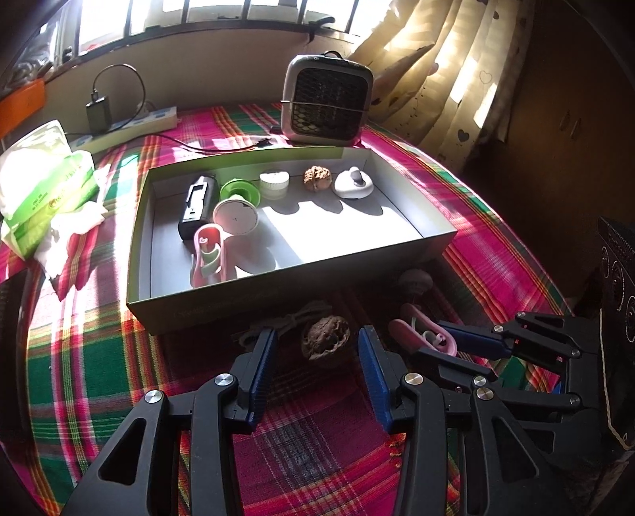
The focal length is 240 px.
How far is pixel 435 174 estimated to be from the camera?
1.156ft

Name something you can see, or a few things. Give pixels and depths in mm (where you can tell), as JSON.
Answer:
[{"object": "shallow box", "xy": [278, 294], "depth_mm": 138}, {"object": "small heater", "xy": [328, 103], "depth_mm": 264}, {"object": "white knob", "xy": [353, 185], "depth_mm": 227}, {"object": "power strip", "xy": [134, 126], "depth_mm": 267}, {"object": "brown walnut", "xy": [326, 341], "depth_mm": 118}, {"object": "green tissue pack", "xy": [44, 187]}]

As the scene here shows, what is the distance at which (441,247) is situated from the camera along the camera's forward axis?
0.193 m

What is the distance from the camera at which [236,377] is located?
0.261 feet

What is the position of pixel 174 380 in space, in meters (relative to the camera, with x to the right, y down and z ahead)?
(-0.079, 0.061, 0.109)

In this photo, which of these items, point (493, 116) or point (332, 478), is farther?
point (493, 116)

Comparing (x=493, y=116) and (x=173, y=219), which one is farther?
(x=493, y=116)

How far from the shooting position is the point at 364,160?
0.871 ft

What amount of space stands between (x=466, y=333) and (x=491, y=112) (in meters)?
0.939

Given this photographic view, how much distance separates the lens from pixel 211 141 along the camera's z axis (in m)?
0.281

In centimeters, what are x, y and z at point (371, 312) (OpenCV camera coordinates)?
(3.7, 2.9, 16.2)

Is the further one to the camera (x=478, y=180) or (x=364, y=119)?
(x=478, y=180)

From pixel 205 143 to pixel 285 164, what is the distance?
14.4cm

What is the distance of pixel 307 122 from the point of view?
28.2 centimetres

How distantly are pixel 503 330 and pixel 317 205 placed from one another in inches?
7.31

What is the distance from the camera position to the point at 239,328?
13.7 cm

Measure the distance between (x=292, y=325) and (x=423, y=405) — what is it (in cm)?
9.3

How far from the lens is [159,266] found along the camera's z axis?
14.8cm
